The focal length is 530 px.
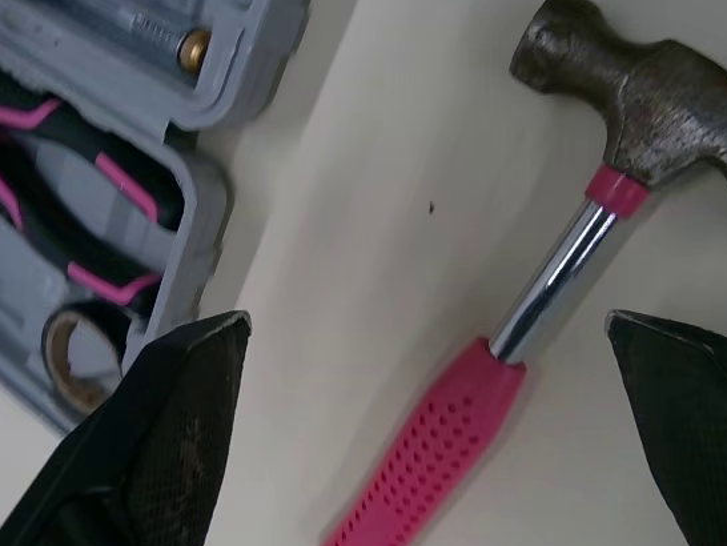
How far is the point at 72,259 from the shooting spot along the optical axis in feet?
0.562

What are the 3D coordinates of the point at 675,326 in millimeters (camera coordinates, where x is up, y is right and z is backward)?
(-9, 50, -81)

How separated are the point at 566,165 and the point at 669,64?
29mm

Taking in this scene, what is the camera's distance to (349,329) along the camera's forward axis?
152 millimetres

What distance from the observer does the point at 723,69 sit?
0.311 ft

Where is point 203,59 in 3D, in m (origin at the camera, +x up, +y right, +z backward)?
(0.054, -0.040, -0.134)

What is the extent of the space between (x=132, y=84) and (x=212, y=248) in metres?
0.049

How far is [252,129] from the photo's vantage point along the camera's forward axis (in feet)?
0.494

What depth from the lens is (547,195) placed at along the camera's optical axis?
12.1 cm

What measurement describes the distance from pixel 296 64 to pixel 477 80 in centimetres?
4.9

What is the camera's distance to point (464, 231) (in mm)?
132

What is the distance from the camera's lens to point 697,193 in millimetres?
106

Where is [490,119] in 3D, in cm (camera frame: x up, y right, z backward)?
(3.6, 3.0, -12.2)

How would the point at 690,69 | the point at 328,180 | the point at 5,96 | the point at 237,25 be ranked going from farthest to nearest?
the point at 5,96, the point at 328,180, the point at 237,25, the point at 690,69

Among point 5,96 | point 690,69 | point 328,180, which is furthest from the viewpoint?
point 5,96

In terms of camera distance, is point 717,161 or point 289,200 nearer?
point 717,161

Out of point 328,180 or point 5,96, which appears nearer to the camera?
point 328,180

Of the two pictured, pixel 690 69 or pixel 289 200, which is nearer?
pixel 690 69

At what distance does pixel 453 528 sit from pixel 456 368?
0.053m

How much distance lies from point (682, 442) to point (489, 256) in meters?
0.065

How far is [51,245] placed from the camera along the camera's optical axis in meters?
0.173

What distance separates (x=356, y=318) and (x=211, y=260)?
49 mm

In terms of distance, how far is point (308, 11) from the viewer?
0.135 m
